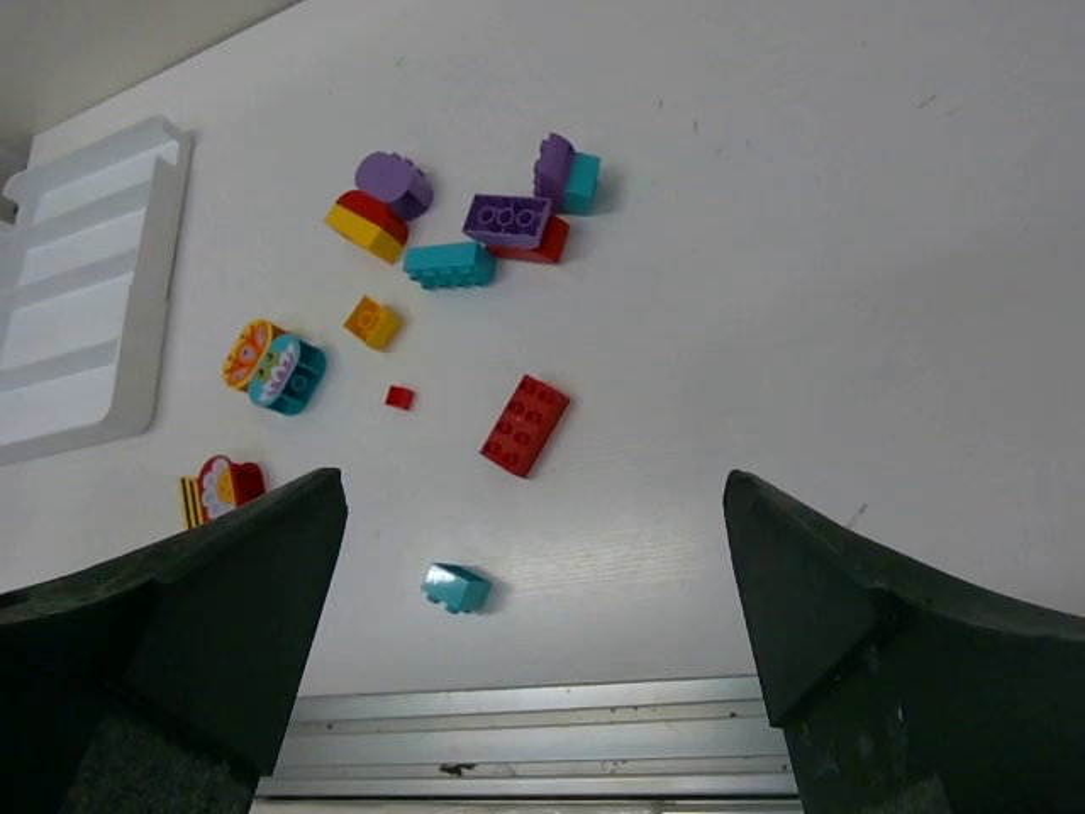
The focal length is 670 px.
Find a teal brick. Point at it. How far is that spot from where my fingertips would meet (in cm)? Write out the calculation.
Where the fingertips would meet: pixel (531, 487), depth: about 14.9 cm
Teal brick: pixel (455, 587), depth: about 42.2 cm
Ahead = object depth - fingertip depth = 42.2 - 14.9 = 27.3 cm
Right of the fingertips: about -5.9 cm
Down from the fingertips: about 9.9 cm
Straight-line distance = sqrt(ahead^2 + right^2 + down^2) = sqrt(27.3^2 + (-5.9)^2 + 9.9^2) = 29.6 cm
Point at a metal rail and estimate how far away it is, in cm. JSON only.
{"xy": [543, 747], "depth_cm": 41.4}
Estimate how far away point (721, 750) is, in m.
0.377
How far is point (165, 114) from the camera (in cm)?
75.3
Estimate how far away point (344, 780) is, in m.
0.459
